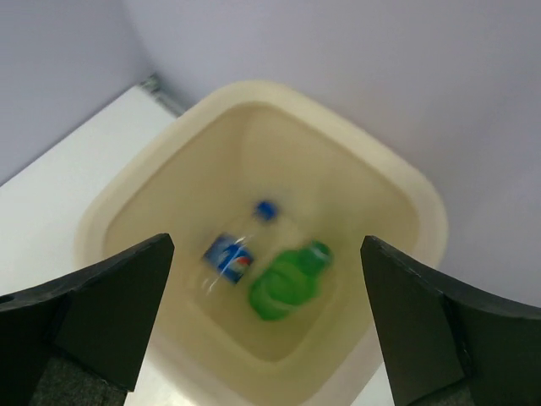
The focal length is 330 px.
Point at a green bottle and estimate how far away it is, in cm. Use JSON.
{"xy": [287, 283], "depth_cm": 40.6}
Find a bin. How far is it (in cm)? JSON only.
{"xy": [254, 93], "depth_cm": 26.1}
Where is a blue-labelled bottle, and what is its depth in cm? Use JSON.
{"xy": [230, 255], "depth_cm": 43.0}
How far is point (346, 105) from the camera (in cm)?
31.6
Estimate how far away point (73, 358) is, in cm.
8.1
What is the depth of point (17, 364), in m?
0.064
